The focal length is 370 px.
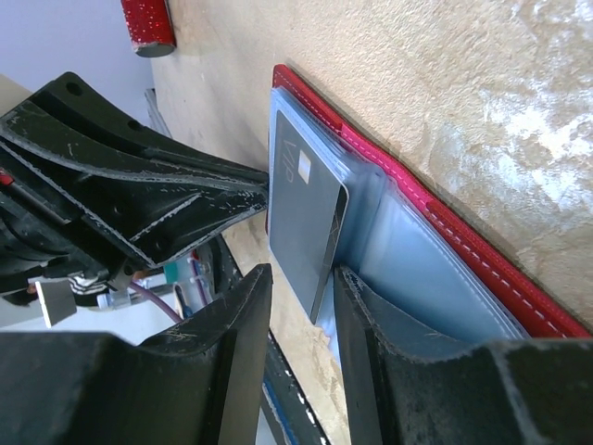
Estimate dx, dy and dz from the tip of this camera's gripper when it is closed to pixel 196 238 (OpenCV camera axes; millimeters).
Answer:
(-58, -12, 53)

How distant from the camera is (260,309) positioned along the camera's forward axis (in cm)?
11.6

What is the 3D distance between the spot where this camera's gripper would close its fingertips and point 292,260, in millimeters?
23

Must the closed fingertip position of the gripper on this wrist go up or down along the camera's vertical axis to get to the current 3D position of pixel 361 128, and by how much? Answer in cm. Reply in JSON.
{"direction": "up", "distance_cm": 5.2}

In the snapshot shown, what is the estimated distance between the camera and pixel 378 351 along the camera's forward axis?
0.065m

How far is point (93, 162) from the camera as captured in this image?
166 mm

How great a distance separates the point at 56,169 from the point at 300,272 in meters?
0.125

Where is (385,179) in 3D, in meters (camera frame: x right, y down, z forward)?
(0.026, -0.015, 0.114)

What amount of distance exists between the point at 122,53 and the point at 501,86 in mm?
614

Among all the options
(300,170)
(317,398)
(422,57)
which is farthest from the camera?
(317,398)

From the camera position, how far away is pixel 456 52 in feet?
0.281

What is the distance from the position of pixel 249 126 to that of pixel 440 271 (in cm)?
15.9

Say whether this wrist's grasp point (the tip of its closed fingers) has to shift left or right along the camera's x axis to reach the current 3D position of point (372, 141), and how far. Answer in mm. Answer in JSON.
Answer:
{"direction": "right", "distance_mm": 24}

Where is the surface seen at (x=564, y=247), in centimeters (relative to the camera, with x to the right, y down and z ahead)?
(5.4, 0.4, 7.4)

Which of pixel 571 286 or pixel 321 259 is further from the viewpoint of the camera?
pixel 321 259

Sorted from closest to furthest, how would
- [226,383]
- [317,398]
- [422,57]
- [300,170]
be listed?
[226,383] < [422,57] < [300,170] < [317,398]

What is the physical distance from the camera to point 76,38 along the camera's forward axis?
1.666ft

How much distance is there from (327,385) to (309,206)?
0.119 meters

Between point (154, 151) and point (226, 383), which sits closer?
point (226, 383)

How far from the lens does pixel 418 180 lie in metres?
0.106

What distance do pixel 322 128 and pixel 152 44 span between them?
28.3 centimetres

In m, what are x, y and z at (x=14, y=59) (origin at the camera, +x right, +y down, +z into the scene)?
(-0.394, -0.229, 0.491)

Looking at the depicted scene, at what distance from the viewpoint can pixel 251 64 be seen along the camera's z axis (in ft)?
0.645

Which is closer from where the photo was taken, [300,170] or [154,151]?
[300,170]

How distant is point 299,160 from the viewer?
0.137 meters

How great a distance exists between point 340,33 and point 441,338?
0.341ft

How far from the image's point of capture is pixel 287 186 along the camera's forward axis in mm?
154
